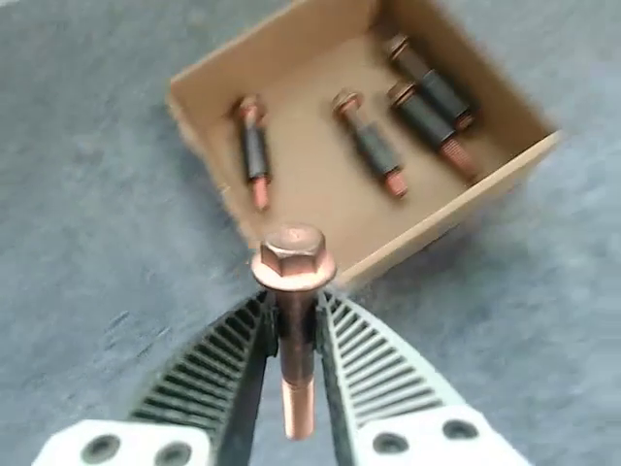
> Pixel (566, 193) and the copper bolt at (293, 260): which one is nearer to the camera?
the copper bolt at (293, 260)
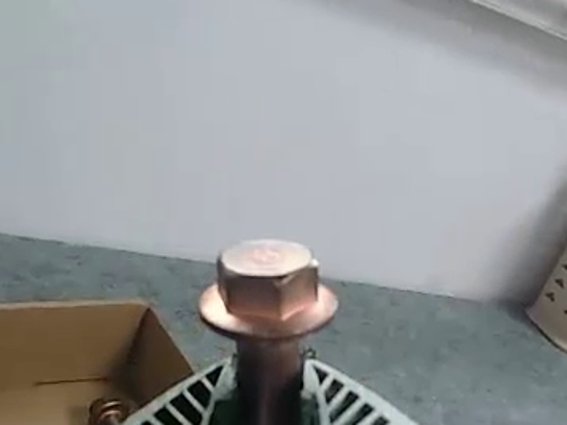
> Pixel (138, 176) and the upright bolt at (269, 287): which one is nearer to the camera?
the upright bolt at (269, 287)
